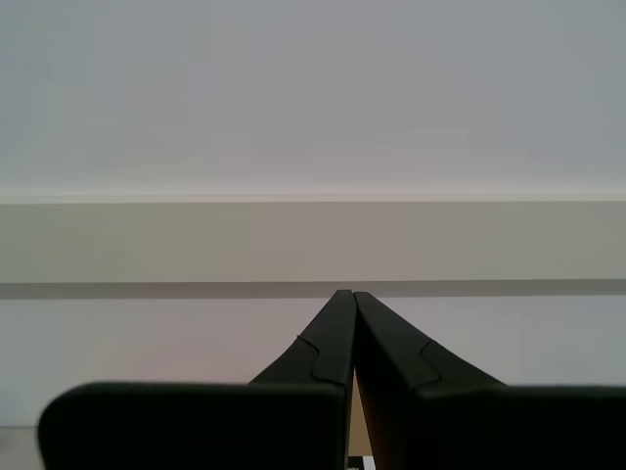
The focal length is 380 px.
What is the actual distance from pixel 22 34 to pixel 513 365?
2.352 ft

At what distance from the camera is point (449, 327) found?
0.504m

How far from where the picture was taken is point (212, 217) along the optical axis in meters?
0.434

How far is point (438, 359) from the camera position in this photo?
0.214 ft

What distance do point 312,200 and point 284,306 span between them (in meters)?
0.151

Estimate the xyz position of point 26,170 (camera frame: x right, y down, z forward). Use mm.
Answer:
(-338, -76, 431)

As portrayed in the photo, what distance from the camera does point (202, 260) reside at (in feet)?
1.479

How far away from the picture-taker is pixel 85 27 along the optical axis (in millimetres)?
387

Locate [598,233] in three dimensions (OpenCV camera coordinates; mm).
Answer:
(334, -4, 452)

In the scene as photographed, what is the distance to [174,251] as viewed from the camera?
447 mm

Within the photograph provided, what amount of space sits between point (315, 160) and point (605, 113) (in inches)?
12.91

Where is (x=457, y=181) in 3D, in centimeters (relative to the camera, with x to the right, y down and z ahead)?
(16.0, -6.4, 44.1)

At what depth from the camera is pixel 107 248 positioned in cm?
44.4

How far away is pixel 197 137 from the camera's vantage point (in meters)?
0.421

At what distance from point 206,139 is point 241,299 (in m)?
0.202

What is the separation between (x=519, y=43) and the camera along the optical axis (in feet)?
1.297

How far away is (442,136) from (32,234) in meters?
0.493

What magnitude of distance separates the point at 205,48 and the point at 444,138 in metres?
0.275
